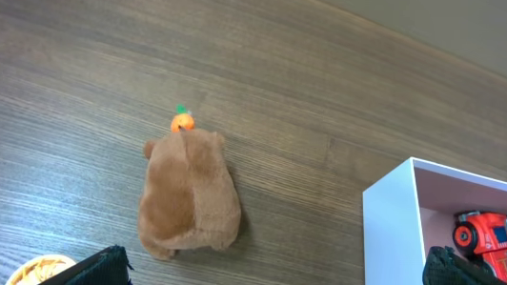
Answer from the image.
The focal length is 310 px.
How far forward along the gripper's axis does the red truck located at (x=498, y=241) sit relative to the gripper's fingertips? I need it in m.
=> Around 0.176 meters forward.
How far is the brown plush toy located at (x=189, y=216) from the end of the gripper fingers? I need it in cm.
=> I'd put it at 14.1 centimeters.
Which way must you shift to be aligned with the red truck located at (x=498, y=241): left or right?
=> Right for the red truck located at (x=498, y=241).
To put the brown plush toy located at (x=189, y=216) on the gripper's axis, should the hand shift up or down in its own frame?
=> It's down.
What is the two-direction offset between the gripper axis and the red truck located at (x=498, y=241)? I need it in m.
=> You'd move 0.231 meters right and 0.152 meters down.
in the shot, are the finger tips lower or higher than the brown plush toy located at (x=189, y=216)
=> In the shot, the finger tips appear lower than the brown plush toy located at (x=189, y=216).
